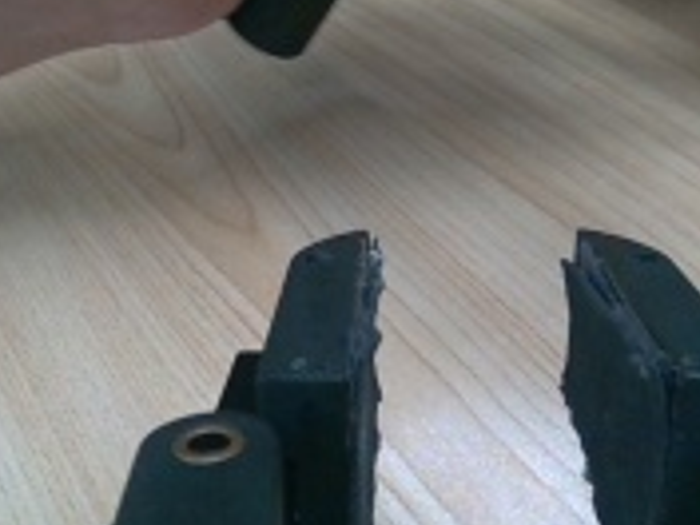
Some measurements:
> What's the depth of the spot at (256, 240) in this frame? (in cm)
I'd estimate 21.3 centimetres.
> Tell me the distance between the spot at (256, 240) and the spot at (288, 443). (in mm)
Somewhere around 141 millimetres.
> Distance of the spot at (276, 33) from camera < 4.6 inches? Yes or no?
no
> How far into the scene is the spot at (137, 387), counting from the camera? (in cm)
Maybe 19.2 centimetres.
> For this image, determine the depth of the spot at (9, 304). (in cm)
I'd say 21.3 centimetres.
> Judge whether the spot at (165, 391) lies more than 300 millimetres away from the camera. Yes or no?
no
